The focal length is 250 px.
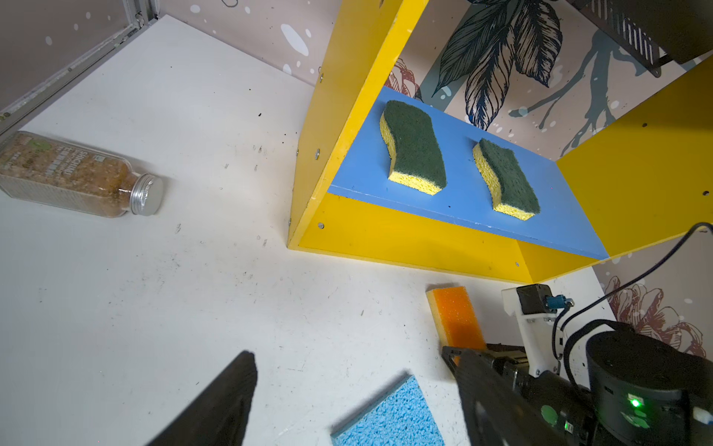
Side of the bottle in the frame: left.
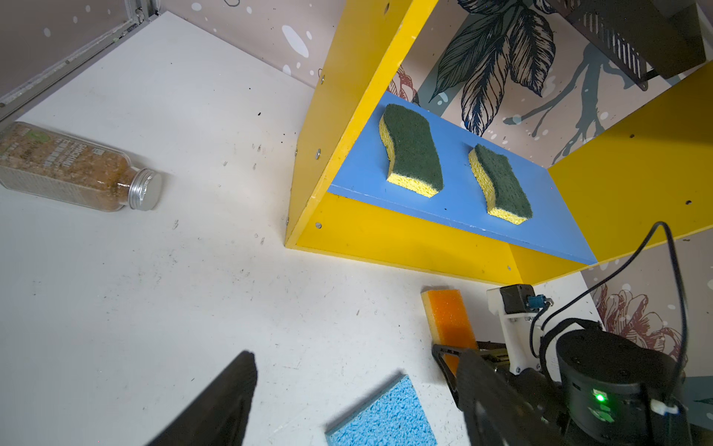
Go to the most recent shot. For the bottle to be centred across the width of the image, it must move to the right.
